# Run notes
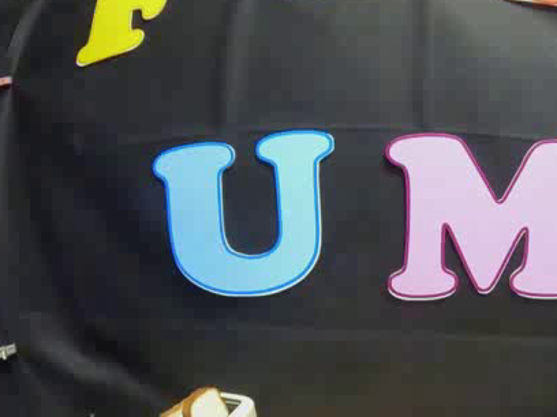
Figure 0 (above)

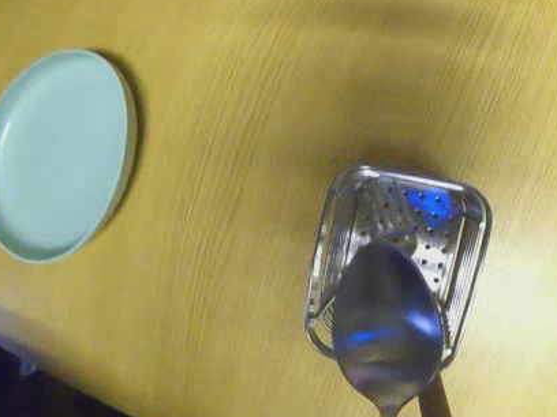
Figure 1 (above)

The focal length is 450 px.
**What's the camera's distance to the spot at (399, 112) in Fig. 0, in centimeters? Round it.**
63 cm

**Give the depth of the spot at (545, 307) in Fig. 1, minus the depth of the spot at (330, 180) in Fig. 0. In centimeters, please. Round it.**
-41 cm

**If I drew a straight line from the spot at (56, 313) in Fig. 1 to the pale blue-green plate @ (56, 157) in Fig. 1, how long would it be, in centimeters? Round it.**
16 cm

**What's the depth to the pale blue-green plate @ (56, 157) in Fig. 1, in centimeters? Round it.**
38 cm

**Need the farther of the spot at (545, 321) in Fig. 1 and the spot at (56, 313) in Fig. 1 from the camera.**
the spot at (56, 313) in Fig. 1

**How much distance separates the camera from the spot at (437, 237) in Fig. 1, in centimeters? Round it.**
25 cm

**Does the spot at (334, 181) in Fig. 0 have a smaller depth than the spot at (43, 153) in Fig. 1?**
no

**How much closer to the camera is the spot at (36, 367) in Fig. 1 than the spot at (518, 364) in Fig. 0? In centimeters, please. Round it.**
20 cm

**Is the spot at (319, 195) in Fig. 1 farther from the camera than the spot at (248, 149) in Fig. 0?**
no

